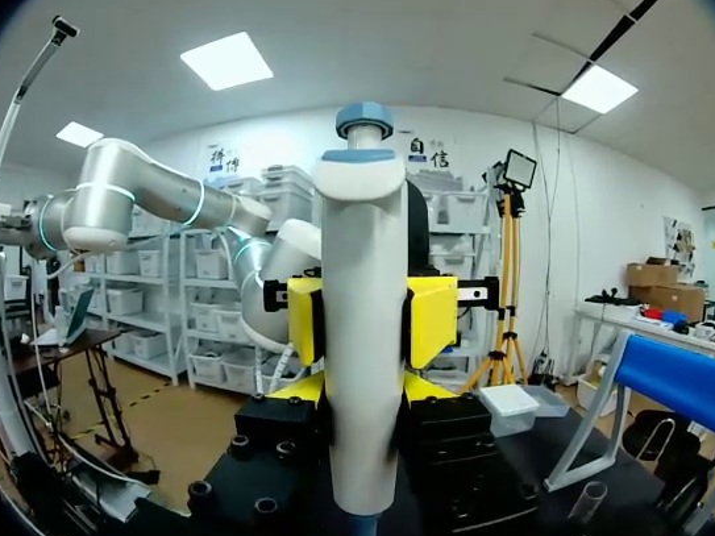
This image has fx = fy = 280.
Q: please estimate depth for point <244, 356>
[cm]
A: About 203.0 centimeters.
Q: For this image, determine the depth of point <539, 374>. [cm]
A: 210.7 centimeters, roughly.
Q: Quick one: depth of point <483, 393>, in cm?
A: 54.4 centimeters from the camera.
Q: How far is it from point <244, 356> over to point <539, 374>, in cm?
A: Best guess: 267.5 centimeters.
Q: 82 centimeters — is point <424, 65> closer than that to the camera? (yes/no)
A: no
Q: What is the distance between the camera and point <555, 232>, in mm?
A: Depth: 2167 millimeters.
